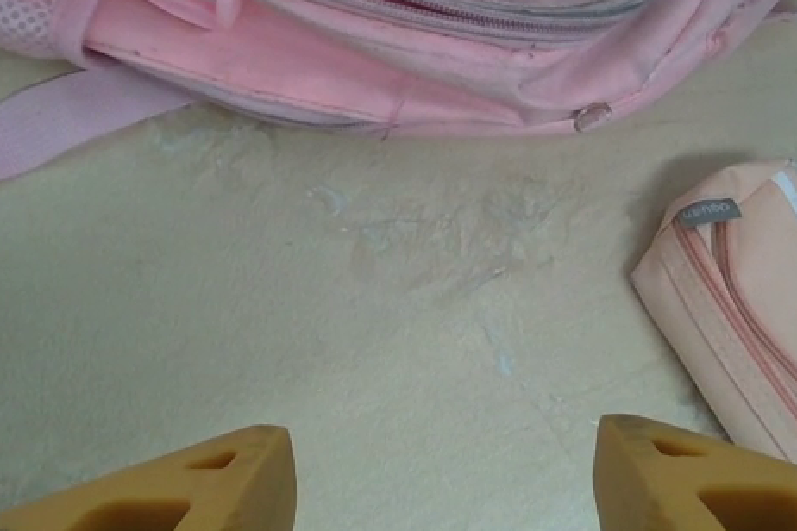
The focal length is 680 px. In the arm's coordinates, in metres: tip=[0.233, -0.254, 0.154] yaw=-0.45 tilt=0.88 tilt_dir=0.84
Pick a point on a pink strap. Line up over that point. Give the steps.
Pink strap: pixel (26, 121)
Spot straight below the gripper: (299, 462)
Offset right in the image ≈ -0.100 m
Offset up in the image ≈ 0.106 m
Image right, in the arm's axes = (cos(yaw), sin(yaw)) = (cos(-0.45), sin(-0.45)) = (0.900, -0.435)
Image up, in the arm's axes = (-sin(yaw), cos(yaw)) = (0.435, 0.900)
Move = offset right × image right + offset up × image up = -0.100 × (0.900, -0.435) + 0.106 × (0.435, 0.900) = (-0.044, 0.139) m
Target = tip + move = (0.233, -0.254) + (-0.044, 0.139) = (0.189, -0.115) m
Length of the move = √((-0.044)² + 0.139²) = 0.146 m
Lined up before moving (within 0.02 m)? 0.146 ≥ 0.02, so no
